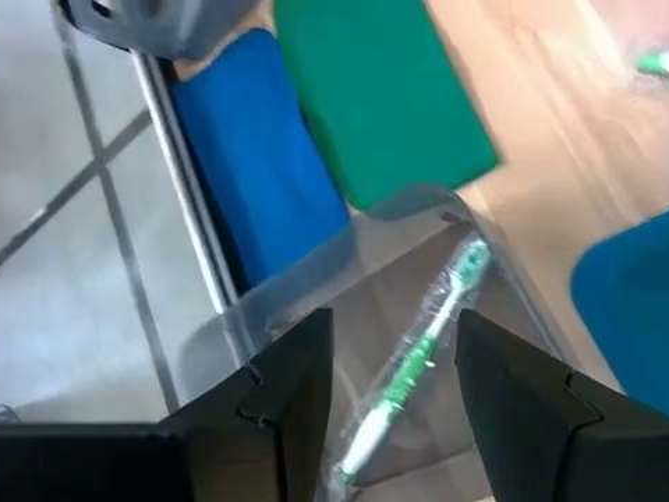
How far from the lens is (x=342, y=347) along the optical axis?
0.31 metres

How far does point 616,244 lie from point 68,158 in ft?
8.03

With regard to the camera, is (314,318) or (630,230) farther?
(630,230)

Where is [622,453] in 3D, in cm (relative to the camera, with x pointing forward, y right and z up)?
(4.8, 3.2, -2.3)

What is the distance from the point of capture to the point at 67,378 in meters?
2.20

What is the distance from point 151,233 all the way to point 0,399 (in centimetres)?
159.9

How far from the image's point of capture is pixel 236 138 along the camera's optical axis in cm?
35.7

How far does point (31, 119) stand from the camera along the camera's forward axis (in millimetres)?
2389

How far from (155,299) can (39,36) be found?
1559 millimetres

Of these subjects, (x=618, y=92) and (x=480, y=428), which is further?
(x=618, y=92)

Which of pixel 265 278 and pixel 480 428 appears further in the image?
pixel 265 278

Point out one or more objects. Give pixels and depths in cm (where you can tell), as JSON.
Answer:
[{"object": "clear bin", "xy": [332, 279]}, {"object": "green toothbrush", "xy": [424, 342], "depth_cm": 26.6}]

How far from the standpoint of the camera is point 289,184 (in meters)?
0.33

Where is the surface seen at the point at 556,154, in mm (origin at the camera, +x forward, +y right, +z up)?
(234, 119, 52)

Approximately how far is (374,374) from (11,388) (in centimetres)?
289.5

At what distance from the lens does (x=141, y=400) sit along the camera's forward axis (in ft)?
6.15

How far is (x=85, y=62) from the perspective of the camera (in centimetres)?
210.7

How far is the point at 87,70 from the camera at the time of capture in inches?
82.68
